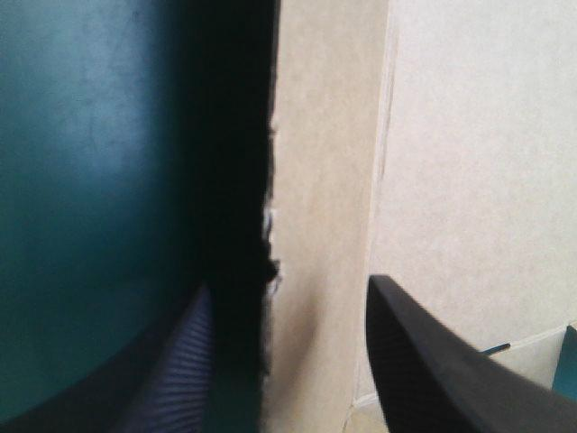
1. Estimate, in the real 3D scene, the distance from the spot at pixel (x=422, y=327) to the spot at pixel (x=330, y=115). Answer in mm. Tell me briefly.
Between the spot at pixel (x=422, y=327) and the spot at pixel (x=330, y=115), the distance is 63 mm.
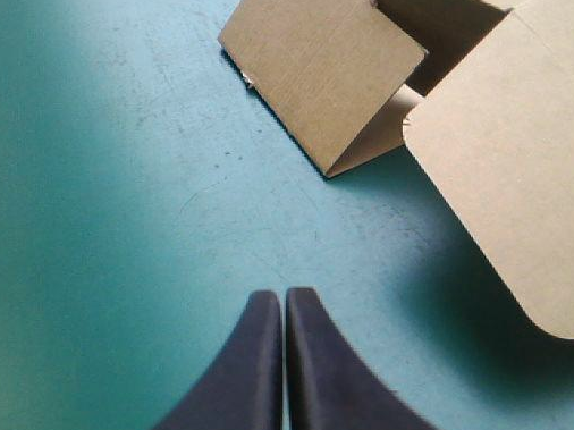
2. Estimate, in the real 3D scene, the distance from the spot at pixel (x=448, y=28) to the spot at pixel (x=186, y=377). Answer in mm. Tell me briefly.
Between the spot at pixel (x=448, y=28) and the spot at pixel (x=186, y=377), the distance is 233 mm.
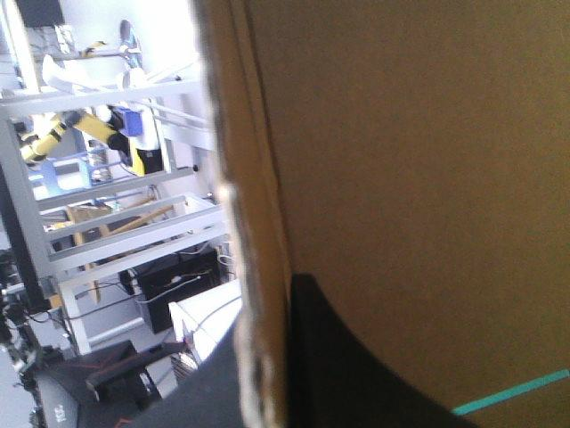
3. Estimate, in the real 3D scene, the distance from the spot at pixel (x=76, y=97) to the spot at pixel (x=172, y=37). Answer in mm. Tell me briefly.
Between the spot at pixel (x=76, y=97) and the spot at pixel (x=172, y=37), the distance is 1402 mm.
